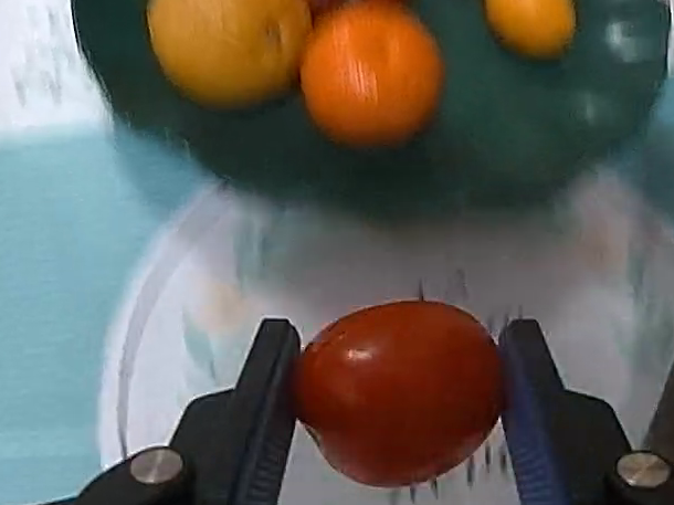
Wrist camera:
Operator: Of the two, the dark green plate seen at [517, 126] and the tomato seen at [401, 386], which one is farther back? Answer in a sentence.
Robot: From the camera's viewpoint, the farther of the dark green plate seen at [517, 126] and the tomato seen at [401, 386] is the dark green plate.
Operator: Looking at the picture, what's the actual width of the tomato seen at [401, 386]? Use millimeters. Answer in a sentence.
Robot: The tomato seen at [401, 386] is roughly 34 millimeters across.
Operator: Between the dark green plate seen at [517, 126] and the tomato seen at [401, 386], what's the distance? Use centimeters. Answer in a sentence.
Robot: A straight line from the dark green plate seen at [517, 126] to the tomato seen at [401, 386] would be 15.3 centimeters long.
